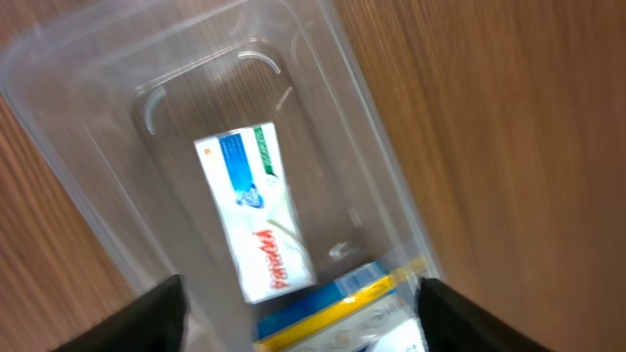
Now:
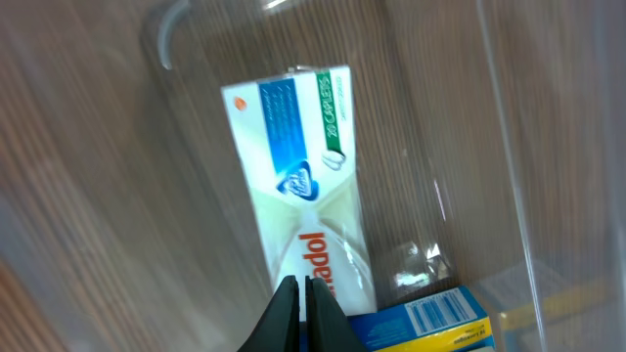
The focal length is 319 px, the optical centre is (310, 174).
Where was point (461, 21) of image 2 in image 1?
[340, 88]
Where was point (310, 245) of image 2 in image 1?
[263, 239]
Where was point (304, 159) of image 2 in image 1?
[252, 182]
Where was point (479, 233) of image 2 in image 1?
[379, 221]
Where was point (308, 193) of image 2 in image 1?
[257, 203]
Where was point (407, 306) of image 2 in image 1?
[337, 280]
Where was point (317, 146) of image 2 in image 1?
[259, 172]
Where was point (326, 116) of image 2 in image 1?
[262, 154]
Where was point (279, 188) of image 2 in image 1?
[237, 202]
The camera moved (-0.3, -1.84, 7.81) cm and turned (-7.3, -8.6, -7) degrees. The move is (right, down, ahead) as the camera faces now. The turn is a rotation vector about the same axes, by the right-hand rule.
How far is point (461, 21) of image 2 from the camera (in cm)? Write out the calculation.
In image 1: (340, 88)
Lens distortion: small
Corrected for the turn = (340, 88) rotated by (7.3, 8.6, 7) degrees = (406, 47)
Shift in x = 406 - 461 = -55 px
Pixels from centre = 406 - 310 = 96 px
Depth = (focal length · move right - pixels from centre · move ahead) / shift = (319 · (-0.3) - 96 · 7.81) / (-55) = (-95.7 - 749.76) / (-55) = -845.46 / (-55) = 15.4 cm
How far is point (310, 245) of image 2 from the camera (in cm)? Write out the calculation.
In image 1: (263, 239)
Lens distortion: small
Corrected for the turn = (263, 239) rotated by (7.3, 8.6, 7) degrees = (307, 194)
Shift in y = 194 - 245 = -51 px
Pixels from centre = 194 - 174 = 20 px
Depth = (focal length · move down - pixels from centre · move ahead) / shift = (319 · (-1.84) - 20 · 7.81) / (-51) = (-586.96 - 156.2) / (-51) = -743.16 / (-51) = 14.6 cm
